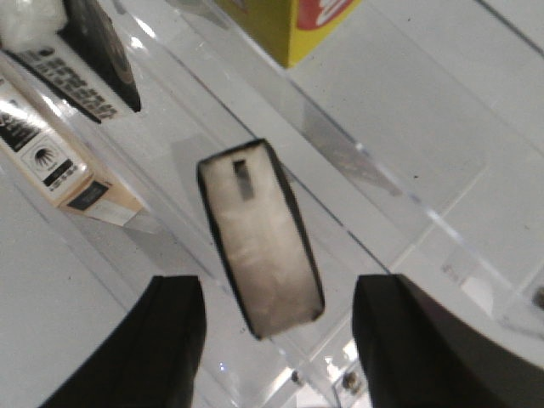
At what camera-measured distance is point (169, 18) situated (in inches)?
11.64

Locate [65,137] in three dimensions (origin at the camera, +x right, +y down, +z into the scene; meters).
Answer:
(-0.093, -0.026, 0.192)

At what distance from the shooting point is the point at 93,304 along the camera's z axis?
26.4 cm

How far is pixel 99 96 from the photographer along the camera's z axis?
0.592 feet

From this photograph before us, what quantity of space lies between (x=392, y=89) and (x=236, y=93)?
4.29 inches

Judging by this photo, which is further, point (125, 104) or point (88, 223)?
point (88, 223)

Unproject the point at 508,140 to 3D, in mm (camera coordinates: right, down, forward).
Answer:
(164, -37, 290)

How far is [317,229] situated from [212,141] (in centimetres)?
9.2

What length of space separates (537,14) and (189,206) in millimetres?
288

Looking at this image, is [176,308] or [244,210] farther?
[244,210]

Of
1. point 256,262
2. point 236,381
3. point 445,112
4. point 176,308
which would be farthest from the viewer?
point 445,112

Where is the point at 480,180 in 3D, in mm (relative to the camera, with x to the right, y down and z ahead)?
(142, -9, 284)

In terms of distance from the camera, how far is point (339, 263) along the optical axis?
272mm

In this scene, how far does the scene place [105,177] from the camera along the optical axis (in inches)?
7.87

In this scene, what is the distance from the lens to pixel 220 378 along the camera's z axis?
257 millimetres

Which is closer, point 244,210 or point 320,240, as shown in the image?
point 244,210

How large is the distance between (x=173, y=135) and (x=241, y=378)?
0.162 meters

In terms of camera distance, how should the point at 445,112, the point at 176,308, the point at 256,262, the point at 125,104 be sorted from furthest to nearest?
1. the point at 445,112
2. the point at 125,104
3. the point at 256,262
4. the point at 176,308

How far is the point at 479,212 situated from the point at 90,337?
0.859 feet

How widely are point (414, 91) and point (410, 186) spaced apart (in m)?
0.069

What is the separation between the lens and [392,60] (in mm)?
299

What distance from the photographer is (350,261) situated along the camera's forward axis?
27.2 cm

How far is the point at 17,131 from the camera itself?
0.191 m
